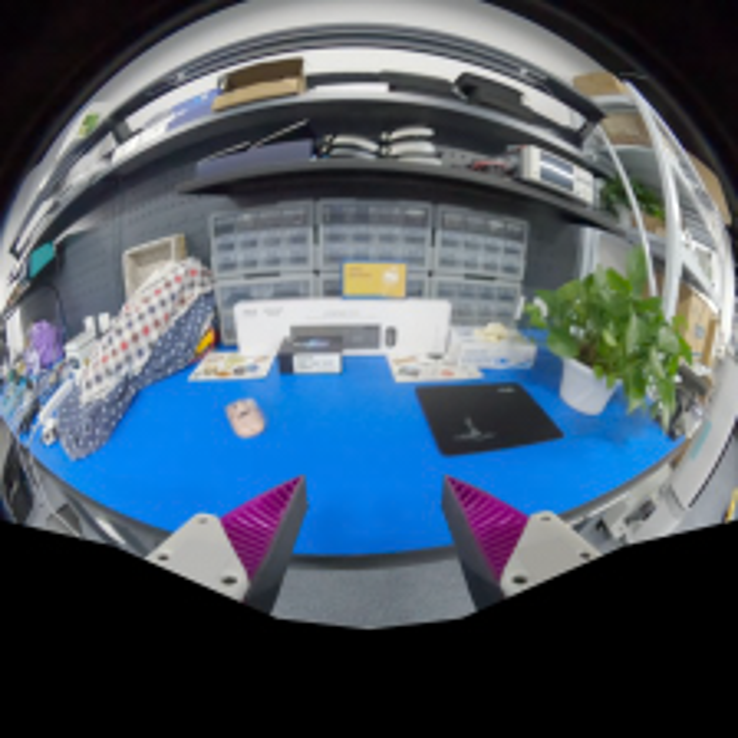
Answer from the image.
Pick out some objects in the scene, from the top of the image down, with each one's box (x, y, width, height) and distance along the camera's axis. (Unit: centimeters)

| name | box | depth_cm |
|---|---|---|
| clear plastic drawer cabinet | [211, 201, 102, 79] | 64.3 |
| cardboard box | [122, 234, 66, 66] | 73.4 |
| checkered fabric | [79, 257, 135, 148] | 55.6 |
| yellow box | [343, 264, 62, 36] | 63.9 |
| white keyboard box | [234, 297, 217, 59] | 69.6 |
| small black box | [277, 336, 66, 36] | 61.5 |
| black mouse pad | [415, 382, 148, 73] | 50.0 |
| pink computer mouse | [227, 399, 40, 39] | 46.4 |

